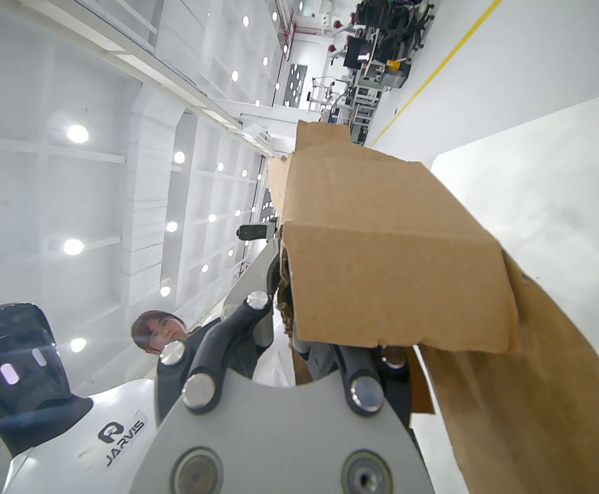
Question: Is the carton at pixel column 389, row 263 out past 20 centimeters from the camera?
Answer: no

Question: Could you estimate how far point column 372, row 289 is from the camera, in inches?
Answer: Roughly 2.6 inches from the viewpoint.

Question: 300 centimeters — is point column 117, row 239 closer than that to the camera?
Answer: no

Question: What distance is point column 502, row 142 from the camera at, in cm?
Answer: Roughly 35.2 centimeters.

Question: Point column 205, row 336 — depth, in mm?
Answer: The camera is 75 millimeters from point column 205, row 336.

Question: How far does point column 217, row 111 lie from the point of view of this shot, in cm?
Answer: Close to 448.8 centimeters.

